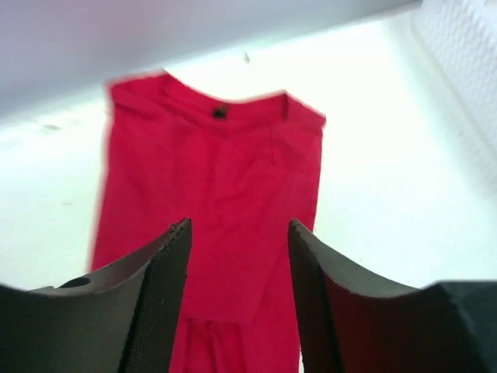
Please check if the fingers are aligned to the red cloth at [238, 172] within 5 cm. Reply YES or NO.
NO.
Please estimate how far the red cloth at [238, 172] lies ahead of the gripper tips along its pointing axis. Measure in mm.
Around 154 mm forward.
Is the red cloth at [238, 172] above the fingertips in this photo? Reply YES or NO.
YES.
